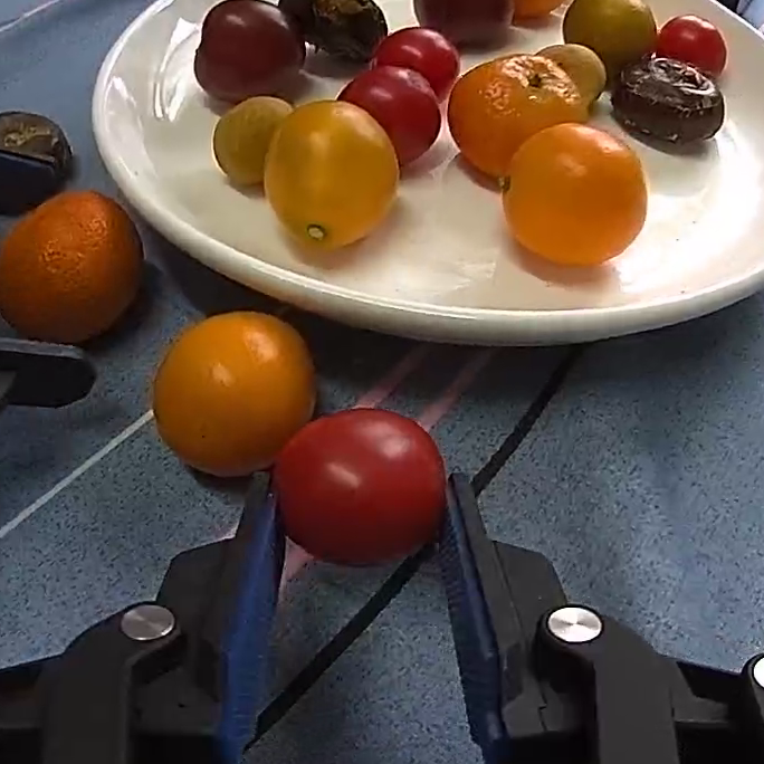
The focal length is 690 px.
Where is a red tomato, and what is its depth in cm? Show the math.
Location: (361, 479)
Edge pixels: (347, 410), (375, 562)
Span in the image = √((375 − 347)² + (562 − 410)²) = 155 px
Physical span ≈ 2.7 cm
Depth = focal length × physical span ÷ span in the image = 690 × 2.7 ÷ 155 = 12.0 cm
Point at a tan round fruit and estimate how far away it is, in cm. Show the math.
Location: (244, 132)
Edge pixels: (228, 178), (262, 96)
Span in the image = √((262 − 228)² + (178 − 96)²) = 89 px
Physical span ≈ 2.6 cm
Depth = focal length × physical span ÷ span in the image = 690 × 2.6 ÷ 89 = 20.2 cm
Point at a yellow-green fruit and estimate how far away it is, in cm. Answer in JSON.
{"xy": [610, 21], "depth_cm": 23.0}
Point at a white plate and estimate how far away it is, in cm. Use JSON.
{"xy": [739, 202], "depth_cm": 19.6}
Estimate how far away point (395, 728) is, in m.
0.116
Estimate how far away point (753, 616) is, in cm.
12.3
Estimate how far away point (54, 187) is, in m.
0.187
